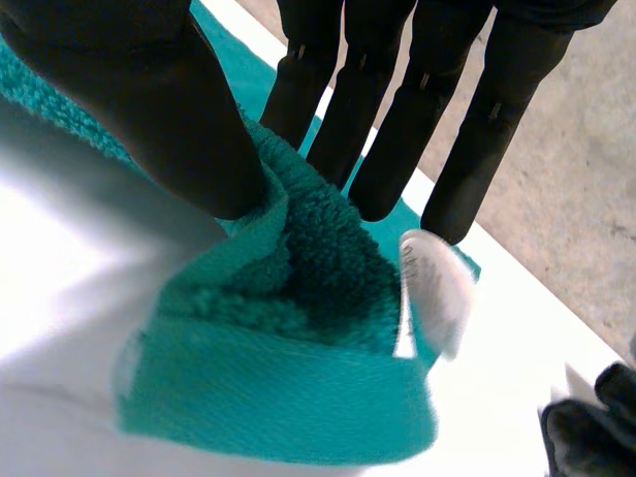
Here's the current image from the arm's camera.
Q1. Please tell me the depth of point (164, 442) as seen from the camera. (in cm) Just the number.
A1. 12.5

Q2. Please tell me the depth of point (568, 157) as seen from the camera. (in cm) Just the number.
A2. 47.6

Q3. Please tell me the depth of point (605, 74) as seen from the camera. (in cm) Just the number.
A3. 43.7

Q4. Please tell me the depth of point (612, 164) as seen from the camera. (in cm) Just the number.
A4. 45.5

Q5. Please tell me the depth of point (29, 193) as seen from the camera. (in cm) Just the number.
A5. 15.6

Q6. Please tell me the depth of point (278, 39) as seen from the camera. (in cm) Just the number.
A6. 61.7

